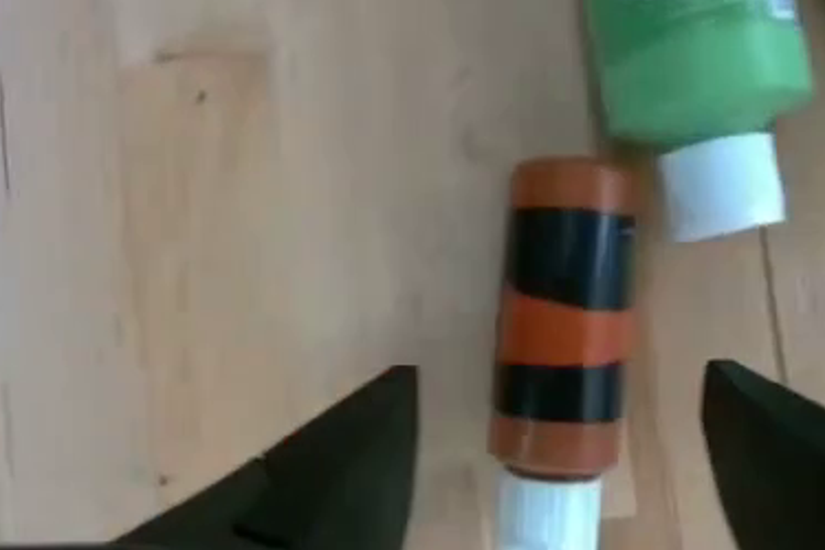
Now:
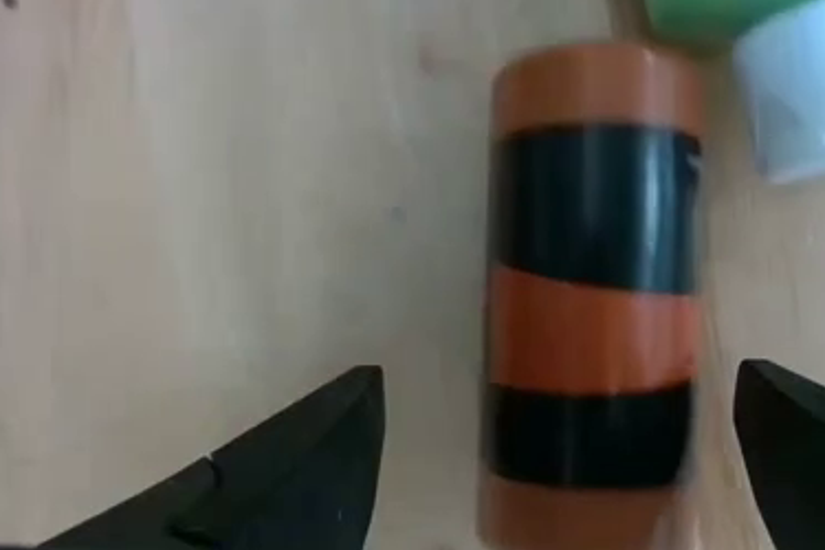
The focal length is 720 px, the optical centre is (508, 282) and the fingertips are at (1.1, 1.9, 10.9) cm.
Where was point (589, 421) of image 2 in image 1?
[557, 382]
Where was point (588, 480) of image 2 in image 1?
[555, 417]
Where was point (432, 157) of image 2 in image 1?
[469, 212]
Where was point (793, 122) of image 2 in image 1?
[689, 211]
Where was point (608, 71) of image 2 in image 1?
[578, 180]
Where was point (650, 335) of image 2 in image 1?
[598, 334]
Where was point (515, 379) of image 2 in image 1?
[515, 357]
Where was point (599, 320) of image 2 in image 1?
[568, 324]
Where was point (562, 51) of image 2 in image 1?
[550, 164]
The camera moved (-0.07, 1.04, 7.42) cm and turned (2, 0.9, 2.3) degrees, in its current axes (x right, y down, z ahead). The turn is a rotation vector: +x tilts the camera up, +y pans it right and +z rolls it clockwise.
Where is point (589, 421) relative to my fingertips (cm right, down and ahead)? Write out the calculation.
Match in image 1: (557, 382)
Lens distortion: small
Without the rotation = (557, 382) rotated by (-2, -0.9, -2.3) degrees = (550, 406)
Parallax in x = 550 - 589 = -39 px
Pixels from centre = 550 - 508 = 42 px
Depth = (focal length × move right - pixels from centre × move ahead) / parallax = (720 × (-0.07) - 42 × 7.42) / (-39) = (-50.4 - 311.64) / (-39) = -362.04 / (-39) = 9.3 cm
Right of the camera = (x - centre x) × depth / focal length = (589 - 508) × 9.3 / 720 = 1.0 cm
Down from the camera = (y - centre y) × depth / focal length = (421 - 282) × 9.3 / 720 = 1.8 cm
Offset = (right, down, depth) - fingertips = (1.0, 1.8, 9.3) - (1.1, 1.9, 10.9) = (-0.1, -0.1, -1.6) cm
Would the fingertips close on that exact spot? yes
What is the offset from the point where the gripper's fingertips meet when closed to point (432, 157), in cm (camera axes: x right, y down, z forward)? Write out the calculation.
Match in image 1: (469, 212)
Lens distortion: small
Without the rotation = (469, 212) rotated by (-2, -0.9, -2.3) degrees = (456, 239)
Parallax in y = 239 - 157 = 82 px
Pixels from centre = 239 - 282 = -43 px
Depth = (focal length × move down - pixels from centre × move ahead) / parallax = (720 × 1.04 - (-43) × 7.42) / 82 = (748.8 - (-319.06)) / 82 = 1067.86 / 82 = 13.0 cm
Right of the camera = (x - centre x) × depth / focal length = (432 - 508) × 13.0 / 720 = -1.4 cm
Down from the camera = (y - centre y) × depth / focal length = (157 - 282) × 13.0 / 720 = -2.3 cm
Offset = (right, down, depth) - fingertips = (-1.4, -2.3, 13.0) - (1.1, 1.9, 10.9) = (-2.5, -4.2, 2.1) cm
Would the fingertips close on that exact spot? no
